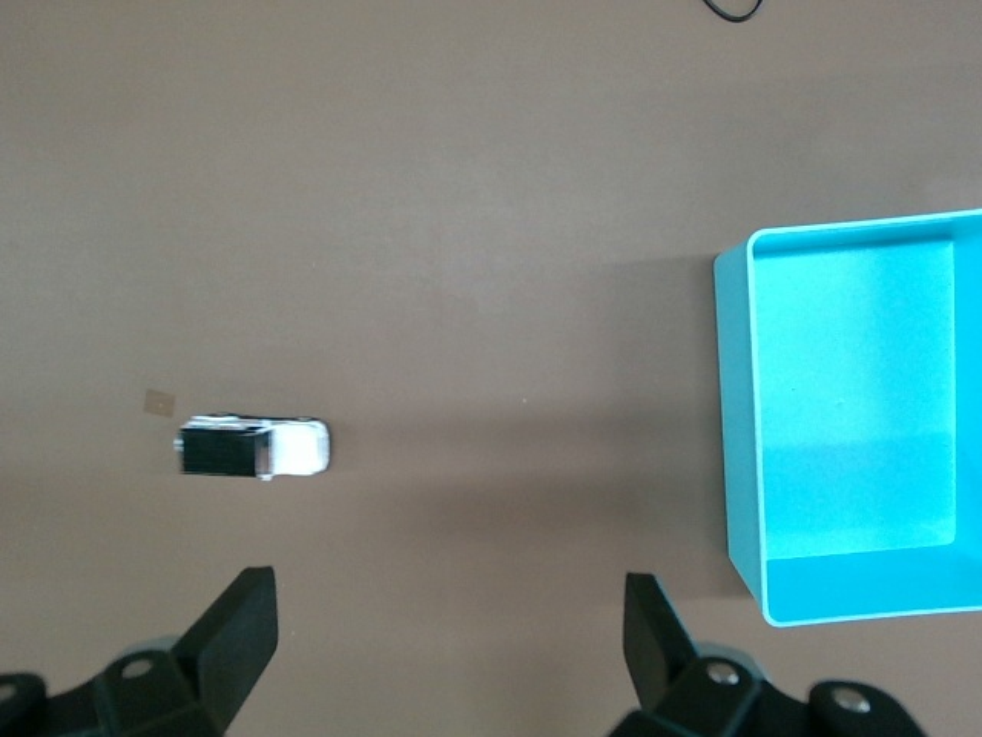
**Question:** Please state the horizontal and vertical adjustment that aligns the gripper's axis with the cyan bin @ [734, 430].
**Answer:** 9.0 inches to the right / 1.4 inches down

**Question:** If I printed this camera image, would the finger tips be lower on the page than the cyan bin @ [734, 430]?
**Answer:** yes

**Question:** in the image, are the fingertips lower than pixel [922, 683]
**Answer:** no

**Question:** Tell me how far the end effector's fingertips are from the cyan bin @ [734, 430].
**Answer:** 17.0 inches

